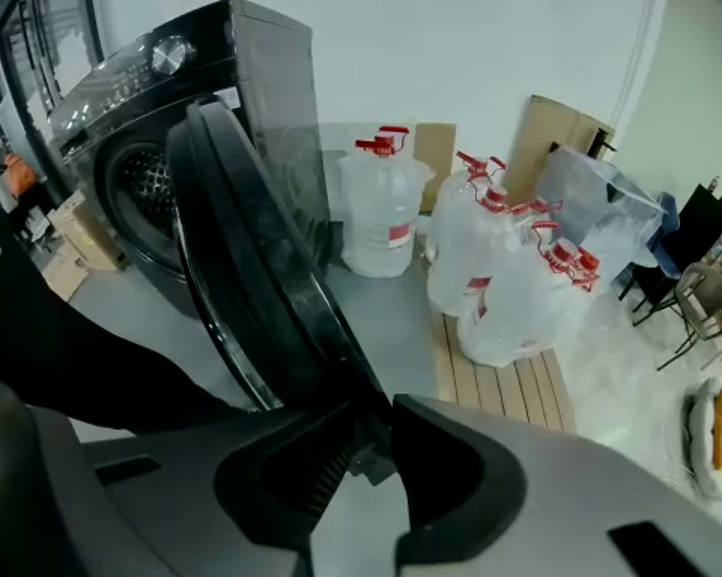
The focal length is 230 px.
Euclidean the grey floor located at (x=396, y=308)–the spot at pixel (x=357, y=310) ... 14.5 cm
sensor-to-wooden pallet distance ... 70.5 cm
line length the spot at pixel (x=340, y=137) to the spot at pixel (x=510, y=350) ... 99.3 cm
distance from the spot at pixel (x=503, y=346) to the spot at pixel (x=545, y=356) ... 41.3 cm
